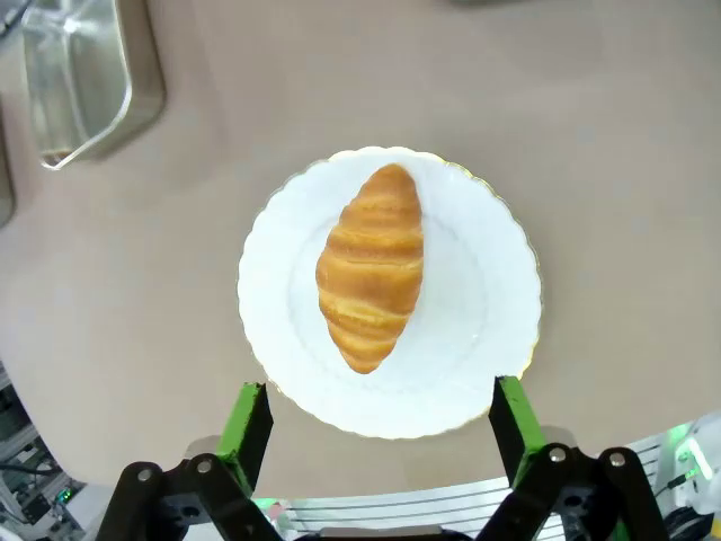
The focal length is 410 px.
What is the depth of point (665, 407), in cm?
27.4
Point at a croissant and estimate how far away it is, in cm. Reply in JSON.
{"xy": [368, 271], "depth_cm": 24.0}
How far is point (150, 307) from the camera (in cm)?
34.1
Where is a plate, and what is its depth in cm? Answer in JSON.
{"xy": [471, 329], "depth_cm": 28.1}
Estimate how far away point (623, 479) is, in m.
0.075
